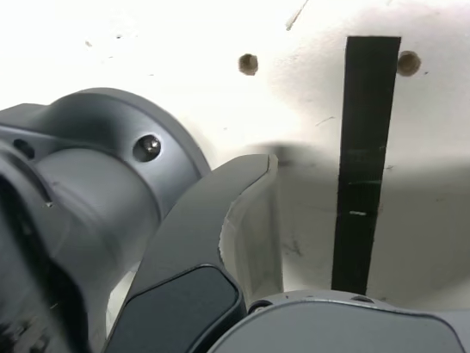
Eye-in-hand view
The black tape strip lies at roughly 0.132 metres from the camera.
